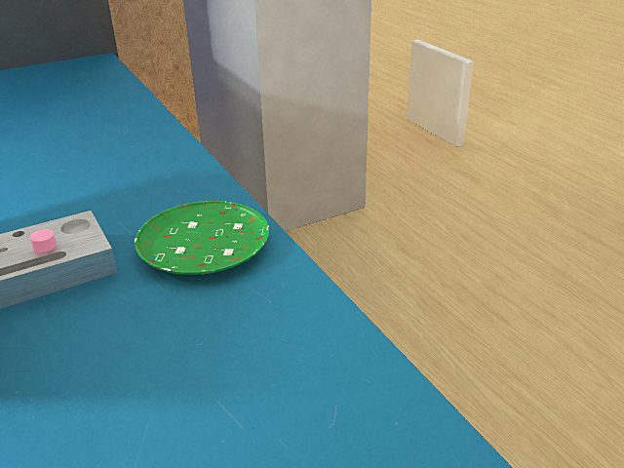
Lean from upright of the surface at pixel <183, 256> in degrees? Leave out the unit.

90

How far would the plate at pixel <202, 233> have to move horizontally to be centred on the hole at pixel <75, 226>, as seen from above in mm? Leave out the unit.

157

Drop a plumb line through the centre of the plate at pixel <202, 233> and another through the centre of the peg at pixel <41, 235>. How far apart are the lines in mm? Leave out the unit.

189

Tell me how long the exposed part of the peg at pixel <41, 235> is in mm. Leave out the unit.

15

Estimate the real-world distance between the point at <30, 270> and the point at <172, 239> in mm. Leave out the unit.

179

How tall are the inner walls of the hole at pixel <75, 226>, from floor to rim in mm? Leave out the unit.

6

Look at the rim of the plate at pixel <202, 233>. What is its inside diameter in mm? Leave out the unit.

167

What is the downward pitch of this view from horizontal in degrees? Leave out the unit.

33

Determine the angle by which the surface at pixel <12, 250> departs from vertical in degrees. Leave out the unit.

89

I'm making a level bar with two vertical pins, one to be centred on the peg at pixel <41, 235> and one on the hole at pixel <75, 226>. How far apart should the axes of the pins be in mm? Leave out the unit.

50

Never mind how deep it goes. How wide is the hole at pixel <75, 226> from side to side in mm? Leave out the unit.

36

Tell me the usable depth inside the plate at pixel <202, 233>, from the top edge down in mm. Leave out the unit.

11

